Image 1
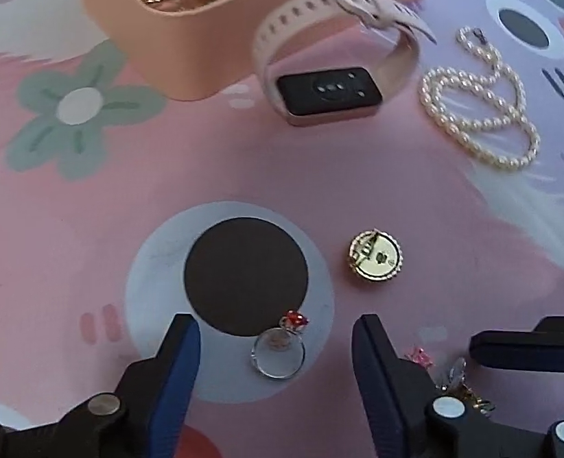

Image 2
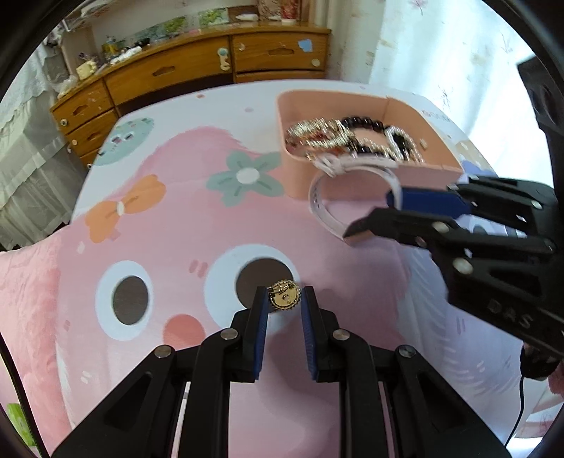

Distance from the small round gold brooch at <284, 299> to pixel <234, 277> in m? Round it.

0.04 m

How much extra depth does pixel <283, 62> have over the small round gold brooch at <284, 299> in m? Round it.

0.46 m

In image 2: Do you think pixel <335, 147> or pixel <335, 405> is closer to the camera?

pixel <335, 405>

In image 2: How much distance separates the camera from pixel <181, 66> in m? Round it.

0.51 m

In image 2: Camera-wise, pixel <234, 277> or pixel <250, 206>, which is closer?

pixel <234, 277>

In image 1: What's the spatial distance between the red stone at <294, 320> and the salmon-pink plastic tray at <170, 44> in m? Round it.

0.11 m

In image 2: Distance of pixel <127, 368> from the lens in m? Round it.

0.11 m

